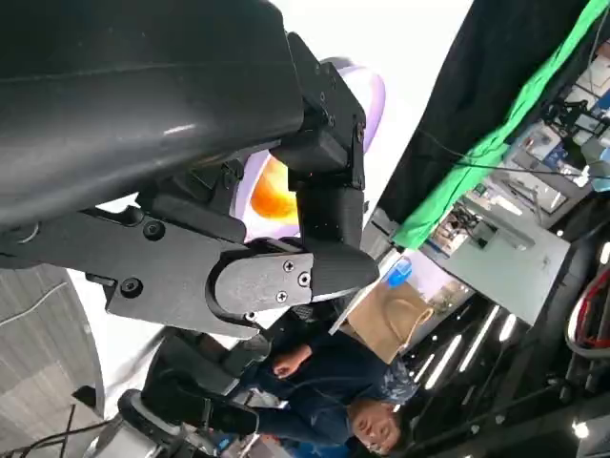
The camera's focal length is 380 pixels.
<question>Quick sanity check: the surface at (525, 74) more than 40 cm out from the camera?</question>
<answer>yes</answer>
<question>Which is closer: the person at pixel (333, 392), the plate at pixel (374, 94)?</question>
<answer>plate</answer>
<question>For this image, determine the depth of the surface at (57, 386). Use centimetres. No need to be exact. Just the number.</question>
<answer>154</answer>
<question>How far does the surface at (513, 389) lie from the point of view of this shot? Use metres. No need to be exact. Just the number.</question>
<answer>3.82</answer>
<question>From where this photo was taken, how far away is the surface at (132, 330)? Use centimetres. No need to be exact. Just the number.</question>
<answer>33</answer>
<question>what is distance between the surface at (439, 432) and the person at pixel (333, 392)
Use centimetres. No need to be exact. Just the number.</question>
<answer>357</answer>
